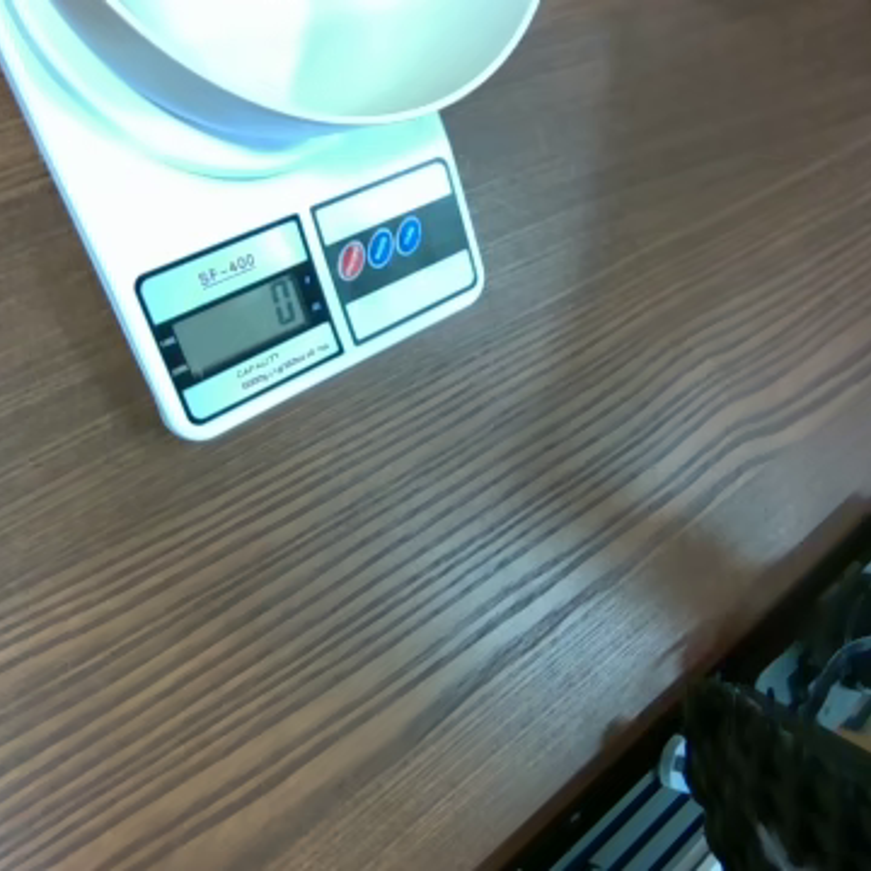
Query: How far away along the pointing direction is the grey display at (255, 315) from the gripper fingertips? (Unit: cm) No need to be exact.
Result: 20
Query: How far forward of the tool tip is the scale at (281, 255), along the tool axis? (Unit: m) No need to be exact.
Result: 0.21
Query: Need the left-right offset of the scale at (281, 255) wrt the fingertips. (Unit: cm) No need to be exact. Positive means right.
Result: -2
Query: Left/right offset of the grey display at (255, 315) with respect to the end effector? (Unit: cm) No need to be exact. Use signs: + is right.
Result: -3
